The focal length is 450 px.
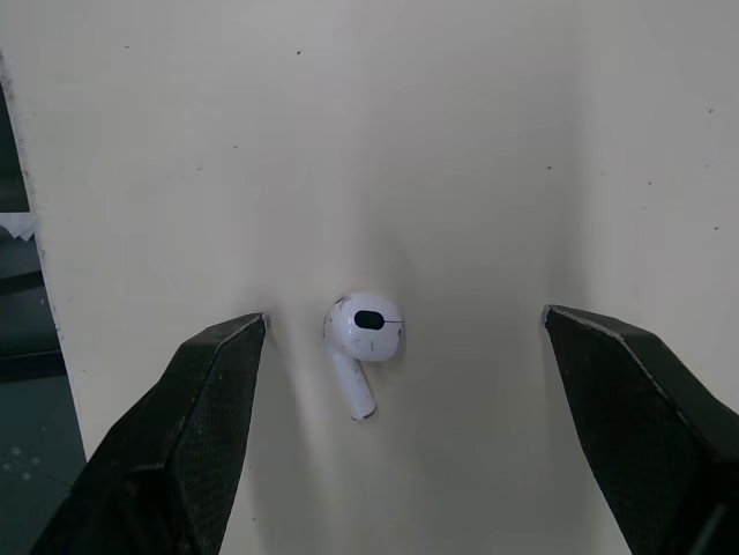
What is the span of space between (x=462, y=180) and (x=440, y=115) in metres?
0.015

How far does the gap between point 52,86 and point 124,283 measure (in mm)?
45

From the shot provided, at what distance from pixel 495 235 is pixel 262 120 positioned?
58mm

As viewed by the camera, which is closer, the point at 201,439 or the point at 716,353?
the point at 201,439

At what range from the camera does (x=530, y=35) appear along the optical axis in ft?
0.315

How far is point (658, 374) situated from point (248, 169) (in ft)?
0.284

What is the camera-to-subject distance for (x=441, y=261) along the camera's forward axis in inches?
4.06

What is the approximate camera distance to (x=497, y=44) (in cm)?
9.6

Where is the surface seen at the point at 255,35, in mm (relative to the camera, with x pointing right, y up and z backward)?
(-25, 52, -96)

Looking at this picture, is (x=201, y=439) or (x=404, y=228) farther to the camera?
(x=404, y=228)

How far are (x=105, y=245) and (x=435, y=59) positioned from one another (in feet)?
0.279

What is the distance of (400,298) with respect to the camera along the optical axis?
0.103 metres

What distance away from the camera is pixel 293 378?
0.107 m

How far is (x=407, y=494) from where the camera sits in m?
0.112

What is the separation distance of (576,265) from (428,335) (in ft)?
0.125

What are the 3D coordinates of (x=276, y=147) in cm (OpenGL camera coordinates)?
(-2.1, 2.9, -9.9)

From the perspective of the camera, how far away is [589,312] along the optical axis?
9.6cm

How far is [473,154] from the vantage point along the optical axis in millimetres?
100

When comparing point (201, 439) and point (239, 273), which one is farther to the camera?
point (239, 273)

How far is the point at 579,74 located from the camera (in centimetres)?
9.7

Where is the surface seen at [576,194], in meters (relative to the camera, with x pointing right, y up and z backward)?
(0.046, 0.019, -0.102)
